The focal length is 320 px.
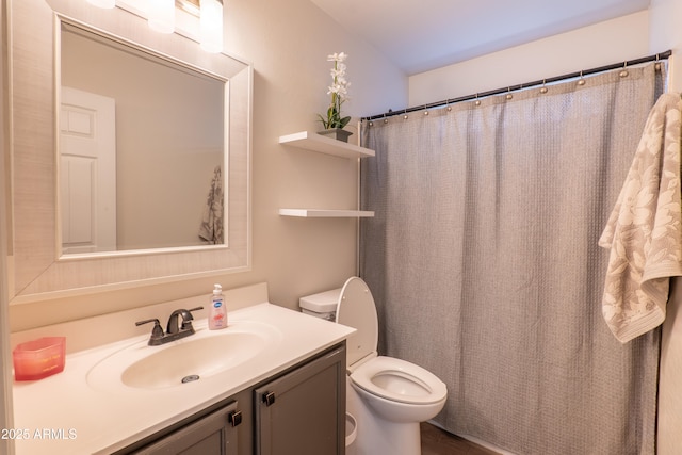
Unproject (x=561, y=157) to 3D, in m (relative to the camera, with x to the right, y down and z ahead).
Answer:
(1.06, -0.34, 1.54)

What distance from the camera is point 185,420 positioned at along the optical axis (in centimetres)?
75

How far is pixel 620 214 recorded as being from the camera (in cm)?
121

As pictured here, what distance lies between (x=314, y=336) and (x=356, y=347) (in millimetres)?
660

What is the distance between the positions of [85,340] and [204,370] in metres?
0.38

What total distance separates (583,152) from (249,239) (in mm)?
1590

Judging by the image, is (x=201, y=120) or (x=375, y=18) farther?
(x=375, y=18)

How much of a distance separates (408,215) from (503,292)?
2.24ft

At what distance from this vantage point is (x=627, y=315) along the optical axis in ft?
4.09

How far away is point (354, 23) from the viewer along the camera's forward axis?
6.30 ft

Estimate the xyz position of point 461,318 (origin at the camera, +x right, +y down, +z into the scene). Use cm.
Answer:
(70, 52, 184)

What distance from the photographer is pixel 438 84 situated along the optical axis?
247 cm

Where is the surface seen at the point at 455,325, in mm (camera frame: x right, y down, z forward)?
(664, 569, 1848)

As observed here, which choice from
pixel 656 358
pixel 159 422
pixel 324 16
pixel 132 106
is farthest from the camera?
pixel 324 16

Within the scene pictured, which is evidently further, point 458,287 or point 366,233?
point 366,233

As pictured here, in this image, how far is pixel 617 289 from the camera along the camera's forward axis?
1.23m

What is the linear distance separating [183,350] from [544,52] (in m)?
2.60

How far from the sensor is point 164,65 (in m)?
1.17

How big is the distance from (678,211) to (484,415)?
136cm

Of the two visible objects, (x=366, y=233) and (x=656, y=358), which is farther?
(x=366, y=233)

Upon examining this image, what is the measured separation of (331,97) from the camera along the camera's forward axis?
1831mm

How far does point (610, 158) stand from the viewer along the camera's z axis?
144 centimetres

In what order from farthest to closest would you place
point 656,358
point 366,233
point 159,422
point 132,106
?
1. point 366,233
2. point 656,358
3. point 132,106
4. point 159,422
